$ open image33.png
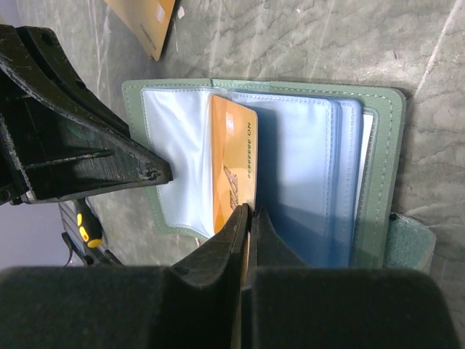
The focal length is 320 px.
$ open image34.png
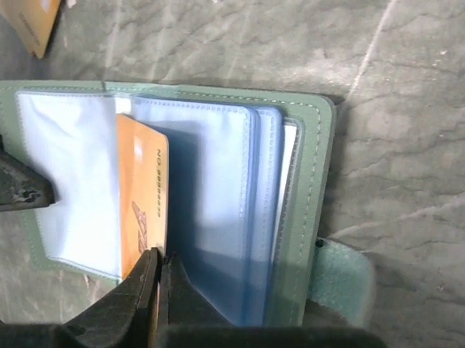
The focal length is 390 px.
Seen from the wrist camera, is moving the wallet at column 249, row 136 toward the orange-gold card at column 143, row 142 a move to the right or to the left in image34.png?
left
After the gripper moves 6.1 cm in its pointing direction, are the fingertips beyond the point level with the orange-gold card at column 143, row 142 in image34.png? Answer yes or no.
yes
